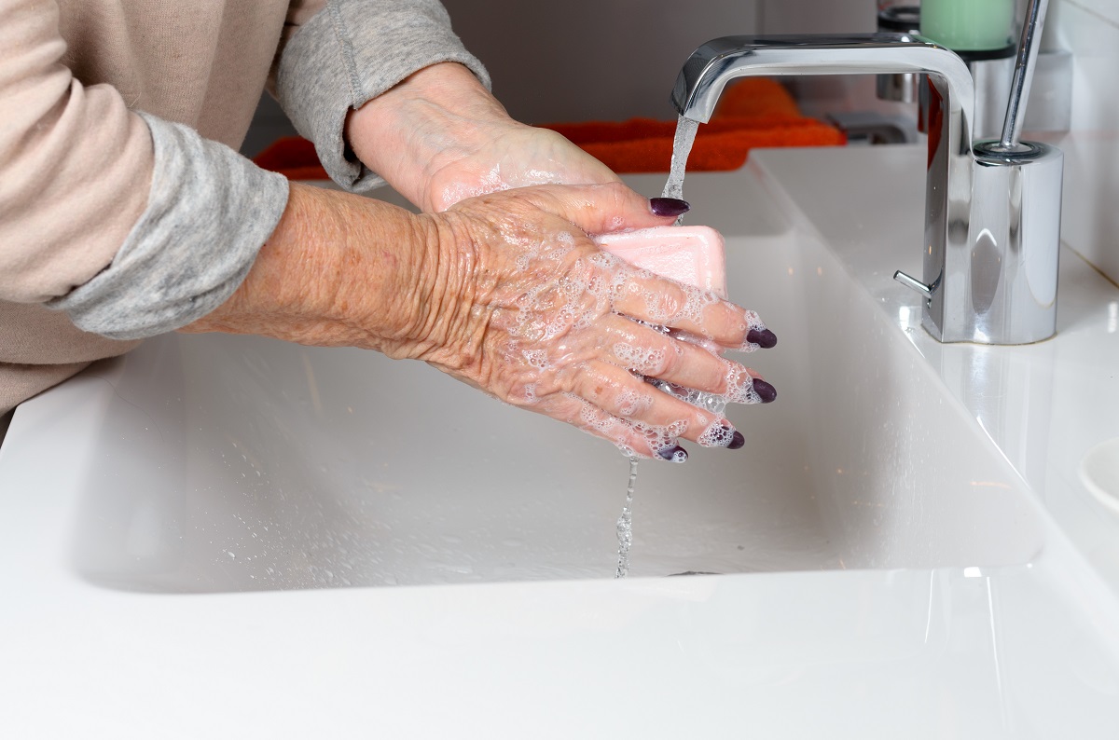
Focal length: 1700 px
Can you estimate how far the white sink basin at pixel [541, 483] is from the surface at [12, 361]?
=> Approx. 12.4 in.
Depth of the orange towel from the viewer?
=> Approx. 47.3 in.
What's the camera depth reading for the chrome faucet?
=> Approx. 30.8 in.
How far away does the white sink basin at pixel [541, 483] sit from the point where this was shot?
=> Approx. 38.4 in.
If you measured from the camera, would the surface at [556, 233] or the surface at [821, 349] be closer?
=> The surface at [556, 233].
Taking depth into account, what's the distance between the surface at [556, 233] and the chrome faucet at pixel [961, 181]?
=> Approx. 7.5 in.
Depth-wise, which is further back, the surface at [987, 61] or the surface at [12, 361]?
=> The surface at [987, 61].
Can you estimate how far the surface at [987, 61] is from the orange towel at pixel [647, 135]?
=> Approx. 12.8 in.
